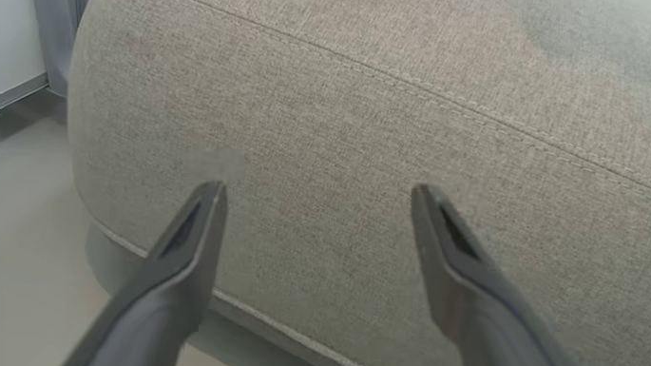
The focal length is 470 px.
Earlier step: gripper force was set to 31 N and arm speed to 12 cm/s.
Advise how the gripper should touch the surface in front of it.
Press gently, avoid snagging the fabric.
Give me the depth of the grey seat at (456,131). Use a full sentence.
The camera is separated from the grey seat at (456,131) by 250 millimeters.
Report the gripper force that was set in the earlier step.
The gripper force was set to 31 N.
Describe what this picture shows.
Two dark gripper fingers are held open in front of a rounded, grey-beige fabric-covered piece with a stitched seam, above a smooth pale floor.
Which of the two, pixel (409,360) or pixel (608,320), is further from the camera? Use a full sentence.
When pixel (409,360) and pixel (608,320) are compared by camera distance, the farther is pixel (409,360).
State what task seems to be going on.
The open gripper is facing a piece of upholstery, but the exact task isn't clear.
